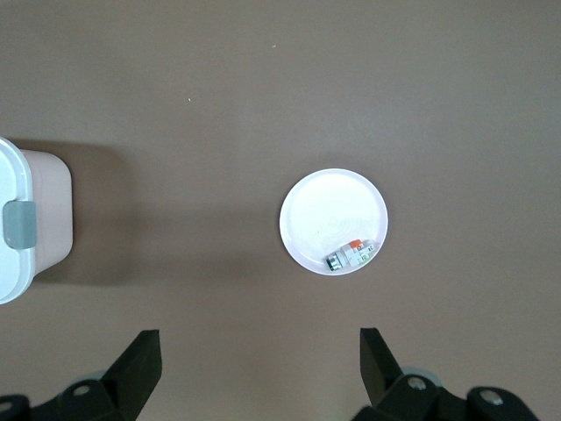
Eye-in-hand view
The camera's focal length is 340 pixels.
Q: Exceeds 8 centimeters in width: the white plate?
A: Yes.
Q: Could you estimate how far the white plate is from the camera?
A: Around 59.2 centimeters.
